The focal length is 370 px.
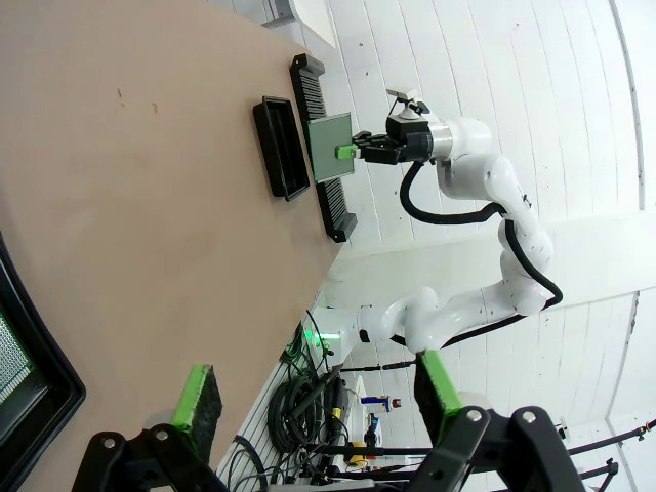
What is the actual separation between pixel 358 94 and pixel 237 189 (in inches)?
64.58

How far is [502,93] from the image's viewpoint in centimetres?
174.4

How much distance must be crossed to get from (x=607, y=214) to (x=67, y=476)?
2.470 meters

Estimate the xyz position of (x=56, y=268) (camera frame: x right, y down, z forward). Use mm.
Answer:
(-207, 14, 230)

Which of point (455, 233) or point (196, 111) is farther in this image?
point (455, 233)

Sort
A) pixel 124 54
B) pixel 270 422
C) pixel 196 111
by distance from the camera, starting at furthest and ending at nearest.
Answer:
1. pixel 270 422
2. pixel 196 111
3. pixel 124 54

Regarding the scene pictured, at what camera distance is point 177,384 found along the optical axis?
0.346 meters

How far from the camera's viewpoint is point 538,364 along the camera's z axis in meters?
2.137

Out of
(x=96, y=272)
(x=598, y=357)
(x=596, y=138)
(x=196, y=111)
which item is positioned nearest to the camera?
(x=96, y=272)

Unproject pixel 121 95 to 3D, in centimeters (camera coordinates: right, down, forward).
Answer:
(-20.7, -15.4, 30.8)

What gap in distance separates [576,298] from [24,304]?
2.421 m

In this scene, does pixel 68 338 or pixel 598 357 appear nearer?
pixel 68 338

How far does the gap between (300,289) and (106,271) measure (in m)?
0.461

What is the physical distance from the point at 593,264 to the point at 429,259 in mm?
1023

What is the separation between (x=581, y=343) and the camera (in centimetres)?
201.8

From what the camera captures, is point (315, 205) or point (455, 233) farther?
point (455, 233)

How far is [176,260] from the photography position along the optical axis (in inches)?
14.90

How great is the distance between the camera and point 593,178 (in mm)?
1733

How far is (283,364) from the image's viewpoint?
36.16 inches

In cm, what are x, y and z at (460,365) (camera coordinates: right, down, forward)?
(88.3, 77.0, 228.0)

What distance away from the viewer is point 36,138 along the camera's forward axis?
0.213m

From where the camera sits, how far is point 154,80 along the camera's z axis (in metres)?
0.358

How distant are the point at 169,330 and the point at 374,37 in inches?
77.65
